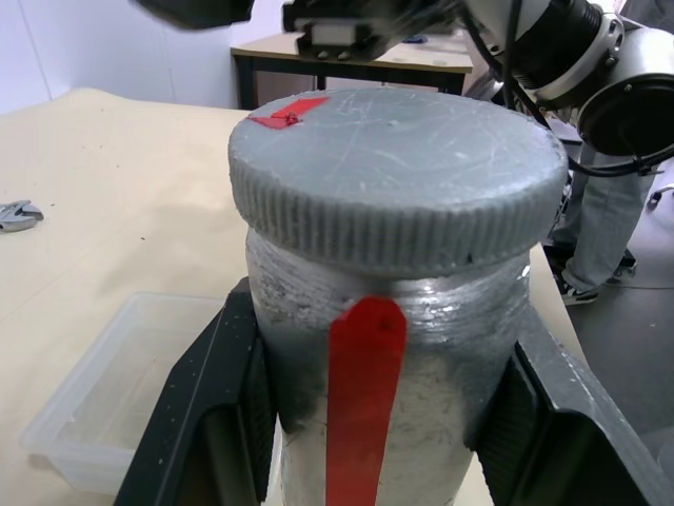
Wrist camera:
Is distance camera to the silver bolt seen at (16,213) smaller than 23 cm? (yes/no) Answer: no
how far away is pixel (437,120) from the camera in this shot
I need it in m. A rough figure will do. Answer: Looking through the camera, pixel (437,120) is about 0.07 m away.
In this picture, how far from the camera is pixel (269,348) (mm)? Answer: The z-distance from the camera to pixel (269,348) is 68 mm.
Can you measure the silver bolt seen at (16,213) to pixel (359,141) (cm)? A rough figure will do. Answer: The real-world distance between the silver bolt seen at (16,213) and pixel (359,141) is approximately 42 cm.
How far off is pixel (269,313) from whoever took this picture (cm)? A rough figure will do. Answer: The camera sees pixel (269,313) at a depth of 6 cm.
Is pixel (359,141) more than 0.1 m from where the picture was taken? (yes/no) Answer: no
